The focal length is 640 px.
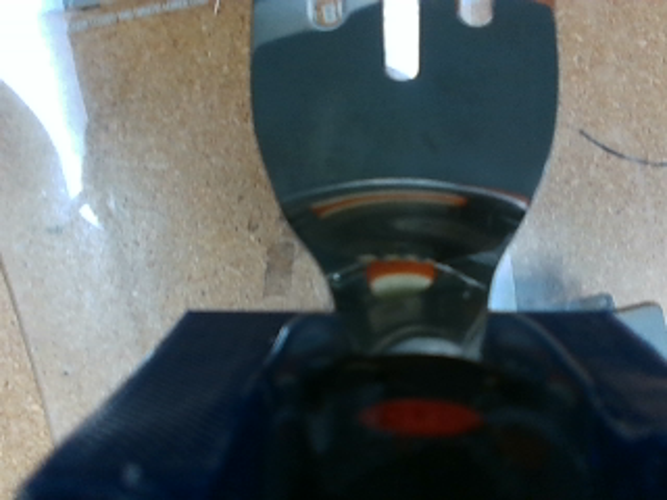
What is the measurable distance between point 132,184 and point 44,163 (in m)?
0.034

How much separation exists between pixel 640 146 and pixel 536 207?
5.0 cm

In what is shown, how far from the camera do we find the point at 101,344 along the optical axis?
0.259 metres

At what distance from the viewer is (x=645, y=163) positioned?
0.878 ft

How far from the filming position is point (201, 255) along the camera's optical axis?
258 millimetres

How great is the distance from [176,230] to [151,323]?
0.040m

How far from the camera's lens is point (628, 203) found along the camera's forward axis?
0.269 m

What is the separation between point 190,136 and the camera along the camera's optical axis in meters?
0.252

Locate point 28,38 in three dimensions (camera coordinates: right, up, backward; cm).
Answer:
(-12.0, 8.0, -24.3)

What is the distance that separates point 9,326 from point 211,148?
0.351 ft

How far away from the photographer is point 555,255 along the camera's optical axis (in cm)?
27.0

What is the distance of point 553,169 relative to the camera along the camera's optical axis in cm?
26.5

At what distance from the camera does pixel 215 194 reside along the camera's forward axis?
25.6 centimetres

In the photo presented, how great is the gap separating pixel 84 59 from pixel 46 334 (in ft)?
0.358

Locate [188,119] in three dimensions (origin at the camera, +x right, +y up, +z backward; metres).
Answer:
(-0.061, 0.051, -0.251)

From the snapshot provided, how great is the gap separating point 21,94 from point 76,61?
24 millimetres

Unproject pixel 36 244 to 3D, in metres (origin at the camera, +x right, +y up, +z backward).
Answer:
(-0.121, 0.002, -0.253)

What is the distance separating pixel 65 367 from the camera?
259mm
